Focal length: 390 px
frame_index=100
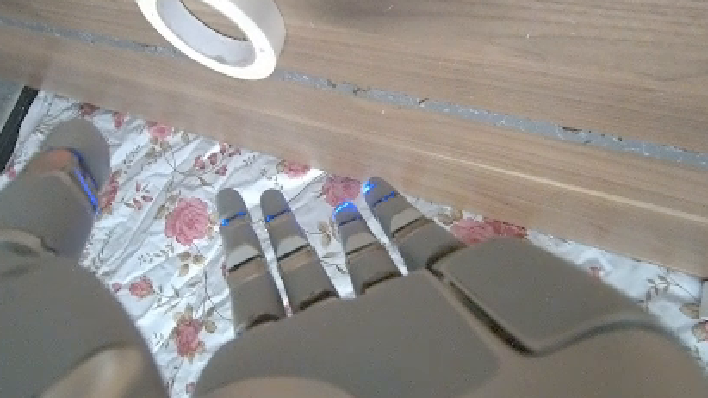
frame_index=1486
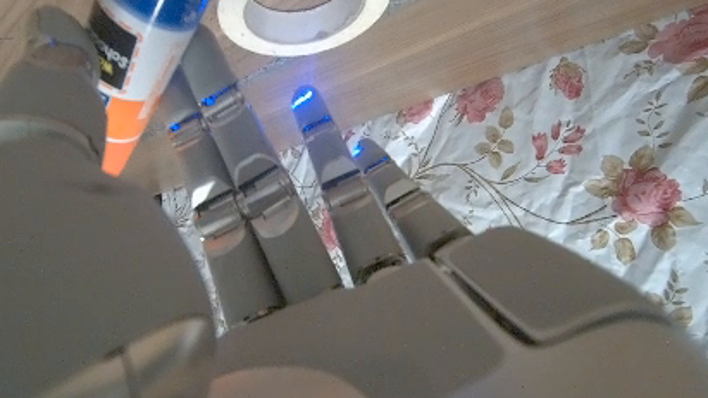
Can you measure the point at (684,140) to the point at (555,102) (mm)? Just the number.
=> 123
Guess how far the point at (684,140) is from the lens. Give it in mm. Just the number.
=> 425
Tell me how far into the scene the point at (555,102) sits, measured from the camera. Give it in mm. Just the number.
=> 493
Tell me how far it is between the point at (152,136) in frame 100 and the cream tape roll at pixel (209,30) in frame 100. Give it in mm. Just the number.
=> 449
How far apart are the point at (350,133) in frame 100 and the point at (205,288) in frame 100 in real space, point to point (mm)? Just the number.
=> 349
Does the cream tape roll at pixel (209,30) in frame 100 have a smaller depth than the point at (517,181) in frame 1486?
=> Yes.
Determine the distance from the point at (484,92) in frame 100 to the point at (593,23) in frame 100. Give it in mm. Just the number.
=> 87
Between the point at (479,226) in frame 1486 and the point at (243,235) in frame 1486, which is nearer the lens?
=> point at (243,235) in frame 1486
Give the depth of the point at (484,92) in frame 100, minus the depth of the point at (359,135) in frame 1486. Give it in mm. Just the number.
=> -324
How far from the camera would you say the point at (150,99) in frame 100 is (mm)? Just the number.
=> 567
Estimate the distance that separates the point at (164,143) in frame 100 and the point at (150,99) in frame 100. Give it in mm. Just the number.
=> 133
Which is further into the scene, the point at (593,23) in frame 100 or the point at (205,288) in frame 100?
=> point at (205,288) in frame 100
